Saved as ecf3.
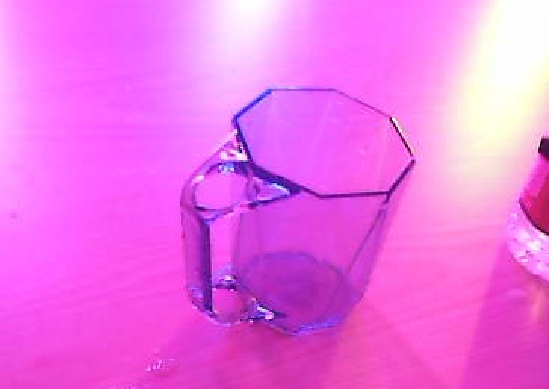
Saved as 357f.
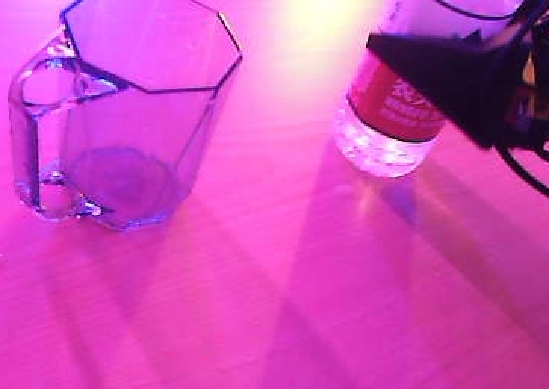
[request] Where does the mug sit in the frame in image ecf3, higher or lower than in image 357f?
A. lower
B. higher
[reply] A
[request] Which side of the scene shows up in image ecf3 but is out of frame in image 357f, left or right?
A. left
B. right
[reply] A
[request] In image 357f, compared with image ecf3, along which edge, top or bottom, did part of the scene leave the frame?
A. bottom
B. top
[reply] B
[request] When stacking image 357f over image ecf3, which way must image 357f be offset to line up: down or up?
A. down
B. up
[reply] A
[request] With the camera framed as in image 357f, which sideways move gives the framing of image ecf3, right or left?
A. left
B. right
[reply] A
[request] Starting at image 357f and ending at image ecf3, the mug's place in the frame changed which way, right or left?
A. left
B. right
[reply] B
